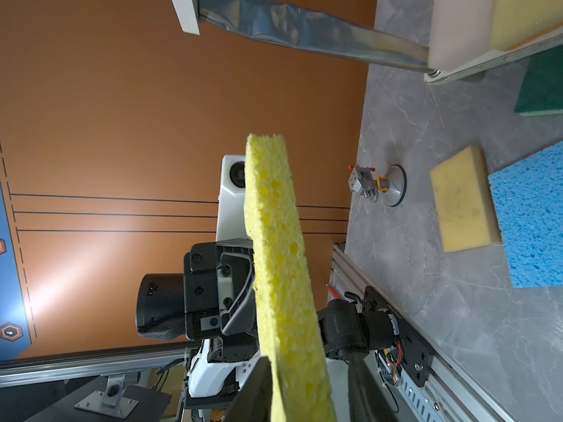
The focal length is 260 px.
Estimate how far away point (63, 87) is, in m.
0.51
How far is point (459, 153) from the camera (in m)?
0.33
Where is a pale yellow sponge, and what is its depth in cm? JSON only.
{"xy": [466, 215], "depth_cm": 31.8}
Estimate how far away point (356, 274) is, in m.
0.64
